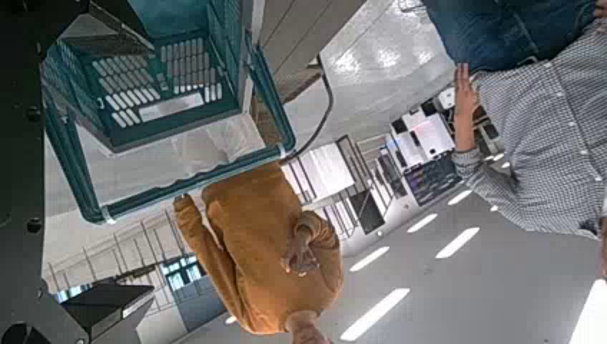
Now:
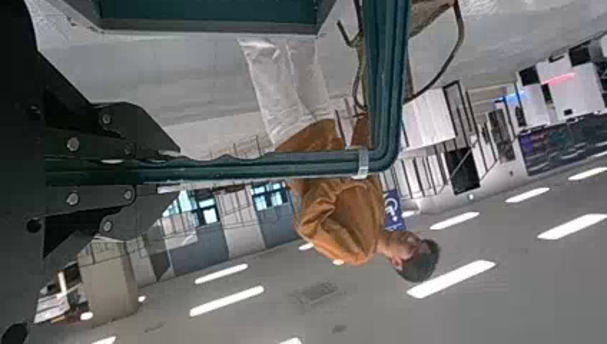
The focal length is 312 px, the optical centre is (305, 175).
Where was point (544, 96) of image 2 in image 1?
[414, 141]
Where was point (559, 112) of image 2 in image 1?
[426, 152]
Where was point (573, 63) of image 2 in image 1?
[426, 114]
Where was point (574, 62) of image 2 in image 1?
[427, 113]
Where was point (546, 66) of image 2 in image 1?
[409, 118]
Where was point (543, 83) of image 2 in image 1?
[410, 131]
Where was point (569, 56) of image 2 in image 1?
[422, 109]
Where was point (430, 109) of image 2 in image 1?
[328, 161]
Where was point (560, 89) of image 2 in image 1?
[423, 134]
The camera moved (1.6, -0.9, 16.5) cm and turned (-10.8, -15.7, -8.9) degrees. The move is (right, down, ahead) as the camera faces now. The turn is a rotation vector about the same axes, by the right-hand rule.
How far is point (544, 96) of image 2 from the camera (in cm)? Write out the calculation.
Match in image 1: (414, 141)
Lens distortion: small
Corrected for the turn = (414, 141) rotated by (10.8, 15.7, 8.9) degrees = (540, 98)
Disparity in x = 540 − 544 = -4 px, too small to triangulate
Depth ≈ 516.7 cm
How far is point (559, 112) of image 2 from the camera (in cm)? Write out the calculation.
Match in image 1: (426, 152)
Lens distortion: small
Corrected for the turn = (426, 152) rotated by (10.8, 15.7, 8.9) degrees = (553, 113)
Disparity in x = 553 − 559 = -6 px, too small to triangulate
Depth ≈ 506.8 cm
